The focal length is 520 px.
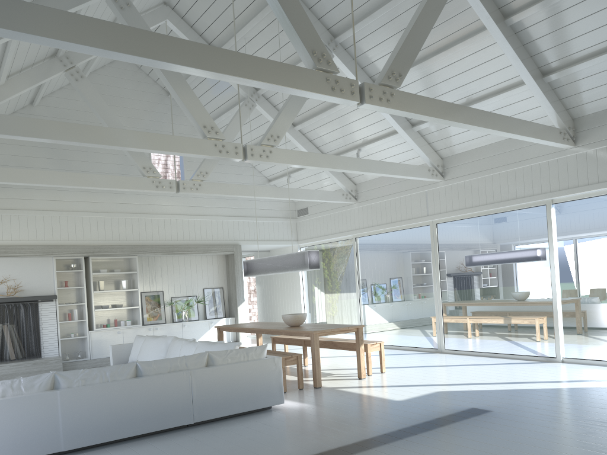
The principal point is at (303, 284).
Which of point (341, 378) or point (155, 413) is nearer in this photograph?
point (155, 413)

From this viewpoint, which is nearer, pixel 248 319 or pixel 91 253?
pixel 91 253

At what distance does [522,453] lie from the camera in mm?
3901

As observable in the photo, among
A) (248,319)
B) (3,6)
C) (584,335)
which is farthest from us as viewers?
(248,319)

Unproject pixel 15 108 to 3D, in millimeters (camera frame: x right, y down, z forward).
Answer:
(-5145, -3143, 9322)

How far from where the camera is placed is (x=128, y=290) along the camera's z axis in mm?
10585

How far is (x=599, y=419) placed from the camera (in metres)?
4.65

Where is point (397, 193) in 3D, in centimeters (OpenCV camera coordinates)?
(183, -178, 1016)

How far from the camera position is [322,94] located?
4747 mm

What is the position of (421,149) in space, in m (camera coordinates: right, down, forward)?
(2.02, -2.31, 8.94)

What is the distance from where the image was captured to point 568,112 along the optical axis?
288 inches

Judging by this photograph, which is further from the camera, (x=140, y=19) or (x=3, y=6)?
(x=140, y=19)

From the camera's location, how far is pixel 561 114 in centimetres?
717

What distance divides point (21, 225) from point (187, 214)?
323 cm

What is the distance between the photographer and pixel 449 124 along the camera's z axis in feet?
19.4

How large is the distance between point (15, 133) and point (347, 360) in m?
6.16

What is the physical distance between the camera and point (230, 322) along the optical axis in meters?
11.9

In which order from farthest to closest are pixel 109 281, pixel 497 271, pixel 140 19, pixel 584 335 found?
pixel 109 281, pixel 497 271, pixel 584 335, pixel 140 19

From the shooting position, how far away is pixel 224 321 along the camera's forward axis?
465 inches

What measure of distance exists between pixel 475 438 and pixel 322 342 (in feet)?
14.1

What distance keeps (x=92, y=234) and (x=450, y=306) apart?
693 centimetres

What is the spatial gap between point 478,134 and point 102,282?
7480 mm

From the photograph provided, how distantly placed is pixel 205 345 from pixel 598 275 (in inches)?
215
